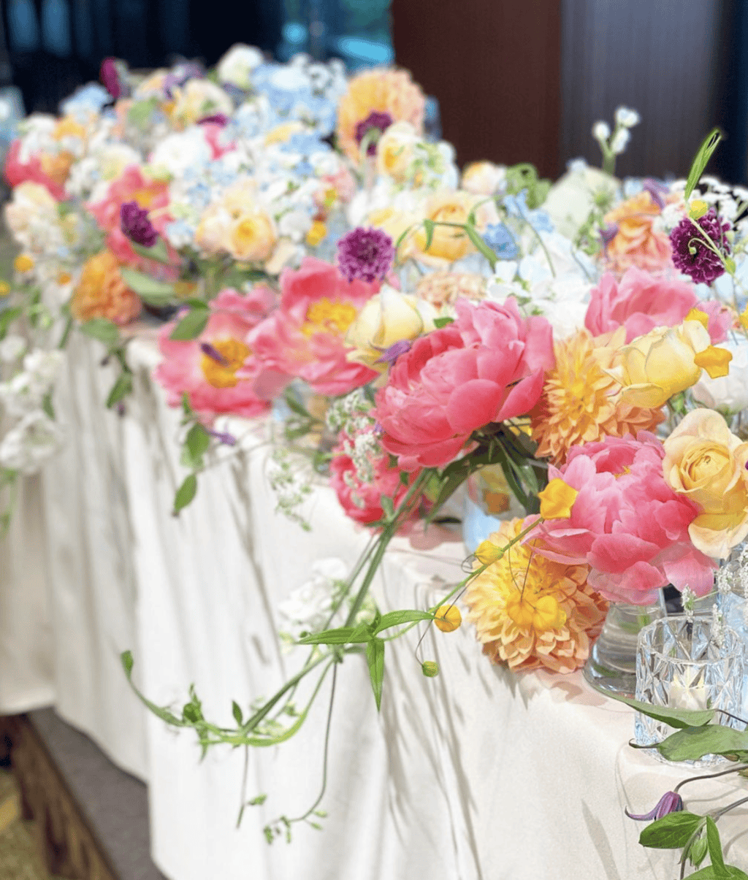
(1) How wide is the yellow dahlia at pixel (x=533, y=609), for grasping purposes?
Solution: 10.1 cm.
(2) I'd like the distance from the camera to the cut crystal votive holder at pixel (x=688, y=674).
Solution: 108.2 cm.
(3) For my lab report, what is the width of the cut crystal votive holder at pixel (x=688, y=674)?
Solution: 6.8 cm.
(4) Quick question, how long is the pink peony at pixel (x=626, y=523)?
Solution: 12.2 cm.
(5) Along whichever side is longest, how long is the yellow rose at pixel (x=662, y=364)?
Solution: 6.3 cm.
